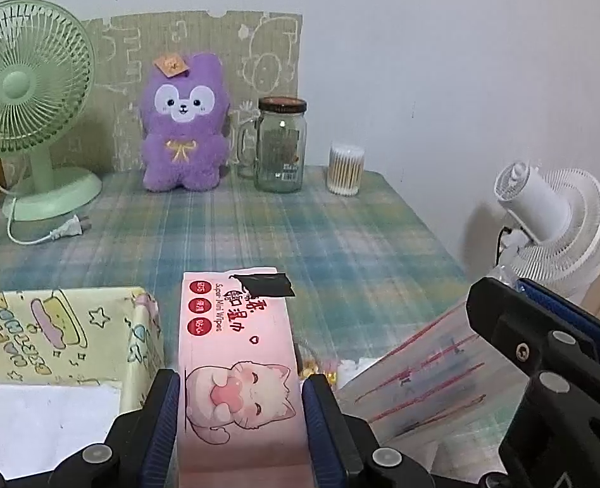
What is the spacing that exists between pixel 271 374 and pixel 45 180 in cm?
56.7

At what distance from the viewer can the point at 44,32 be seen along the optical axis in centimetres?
35.1

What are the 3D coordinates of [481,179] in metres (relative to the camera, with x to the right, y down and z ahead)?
(0.416, -0.151, 0.814)

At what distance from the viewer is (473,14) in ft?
2.030

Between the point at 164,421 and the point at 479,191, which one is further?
the point at 479,191

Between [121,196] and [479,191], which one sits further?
[479,191]

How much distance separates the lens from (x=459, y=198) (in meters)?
0.828

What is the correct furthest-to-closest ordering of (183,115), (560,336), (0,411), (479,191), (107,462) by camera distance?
(479,191) > (183,115) > (0,411) > (560,336) > (107,462)

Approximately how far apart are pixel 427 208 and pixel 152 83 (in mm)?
602

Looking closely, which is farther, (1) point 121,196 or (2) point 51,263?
(1) point 121,196

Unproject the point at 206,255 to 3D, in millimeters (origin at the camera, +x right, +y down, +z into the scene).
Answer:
(-107, 13, 439)

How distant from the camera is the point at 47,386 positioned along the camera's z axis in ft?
0.766

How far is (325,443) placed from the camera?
0.284 ft

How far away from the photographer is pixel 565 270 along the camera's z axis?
2.008 ft

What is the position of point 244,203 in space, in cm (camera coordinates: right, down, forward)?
(-8.0, -6.0, 56.4)

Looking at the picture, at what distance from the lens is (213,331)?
132 mm

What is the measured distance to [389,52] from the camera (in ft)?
2.097

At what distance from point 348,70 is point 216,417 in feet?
2.151

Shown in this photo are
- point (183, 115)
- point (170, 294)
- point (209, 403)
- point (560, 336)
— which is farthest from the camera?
point (183, 115)

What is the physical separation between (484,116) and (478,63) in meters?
0.116

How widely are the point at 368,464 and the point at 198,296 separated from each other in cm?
9.5

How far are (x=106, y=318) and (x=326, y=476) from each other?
0.195 meters

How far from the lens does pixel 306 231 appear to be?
20.07 inches
